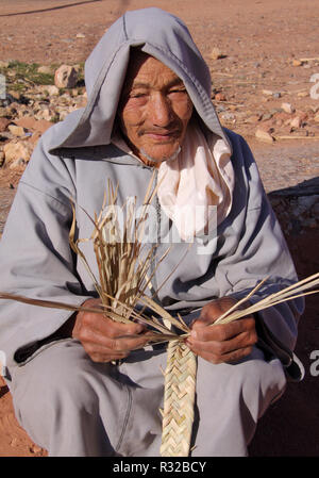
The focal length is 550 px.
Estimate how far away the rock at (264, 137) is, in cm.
548.4
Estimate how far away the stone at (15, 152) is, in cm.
478.5
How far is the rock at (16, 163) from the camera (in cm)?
466.2
